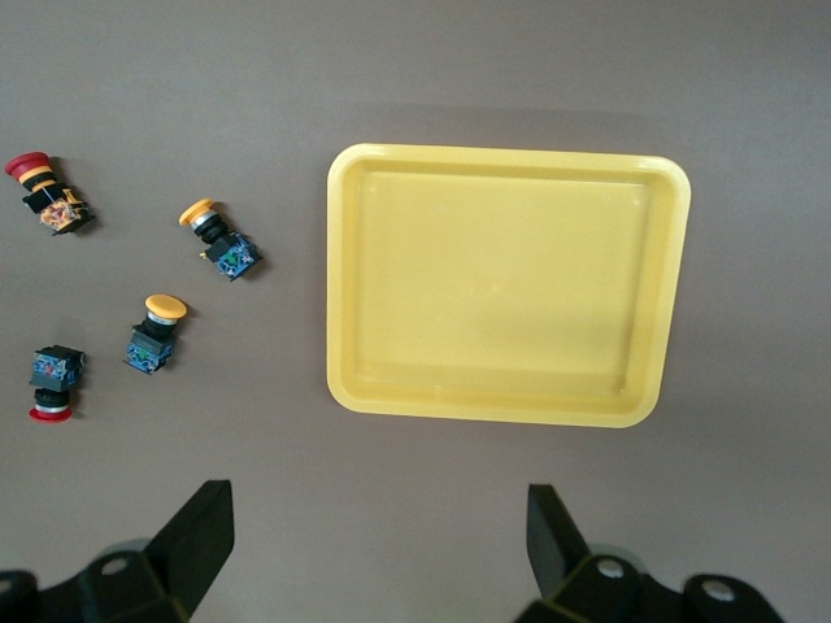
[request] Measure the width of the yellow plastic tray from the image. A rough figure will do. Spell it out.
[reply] thirty-three centimetres
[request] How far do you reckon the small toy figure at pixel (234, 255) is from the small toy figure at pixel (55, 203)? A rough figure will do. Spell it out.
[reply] eighteen centimetres
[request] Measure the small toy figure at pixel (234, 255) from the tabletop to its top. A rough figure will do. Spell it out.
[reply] three centimetres
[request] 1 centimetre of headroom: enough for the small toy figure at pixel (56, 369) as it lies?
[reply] nope
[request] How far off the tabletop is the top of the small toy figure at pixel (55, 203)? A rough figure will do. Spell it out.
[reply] four centimetres
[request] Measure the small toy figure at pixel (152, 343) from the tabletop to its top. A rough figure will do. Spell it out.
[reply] three centimetres
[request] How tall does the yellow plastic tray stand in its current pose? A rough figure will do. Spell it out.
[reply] three centimetres
